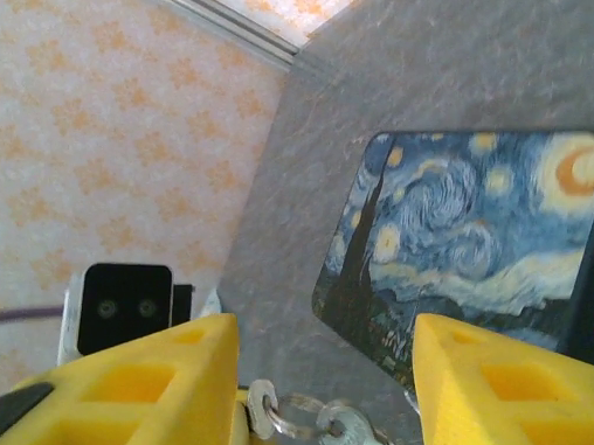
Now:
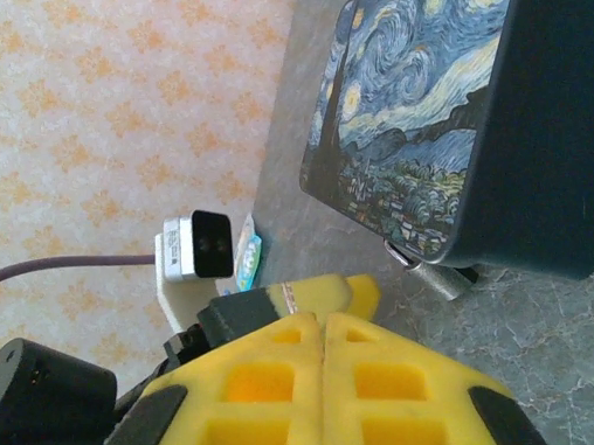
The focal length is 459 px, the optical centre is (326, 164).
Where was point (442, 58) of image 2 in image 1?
[510, 246]
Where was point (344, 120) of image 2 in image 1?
[377, 261]
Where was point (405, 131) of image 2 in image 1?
[461, 305]
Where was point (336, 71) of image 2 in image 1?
[365, 202]
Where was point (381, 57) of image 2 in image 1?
[428, 212]
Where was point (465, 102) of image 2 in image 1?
[542, 306]
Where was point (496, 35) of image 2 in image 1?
[578, 250]
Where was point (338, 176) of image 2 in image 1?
[368, 321]
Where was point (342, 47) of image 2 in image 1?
[373, 178]
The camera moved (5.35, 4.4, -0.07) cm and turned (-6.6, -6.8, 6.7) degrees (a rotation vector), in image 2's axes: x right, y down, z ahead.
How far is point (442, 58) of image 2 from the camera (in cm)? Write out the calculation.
Match in image 1: (510, 246)
Lens distortion: small
Corrected for the turn = (510, 246) rotated by (6.6, 6.8, -6.7) degrees = (580, 169)
Shift in x = 580 - 442 = 138 px
Pixels from centre = 580 - 326 = 254 px
Depth = (focal length * move right - pixels from centre * move ahead) / shift = (459 * 5.35 - 254 * (-0.07)) / 138 = (2455.65 - (-17.78)) / 138 = 2473.43 / 138 = 17.9 cm
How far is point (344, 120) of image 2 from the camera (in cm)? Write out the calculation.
Match in image 1: (377, 261)
Lens distortion: small
Corrected for the turn = (377, 261) rotated by (6.6, 6.8, -6.7) degrees = (440, 199)
Shift in x = 440 - 344 = 96 px
Pixels from centre = 440 - 326 = 114 px
Depth = (focal length * move right - pixels from centre * move ahead) / shift = (459 * 5.35 - 114 * (-0.07)) / 96 = (2455.65 - (-7.98)) / 96 = 2463.63 / 96 = 25.7 cm
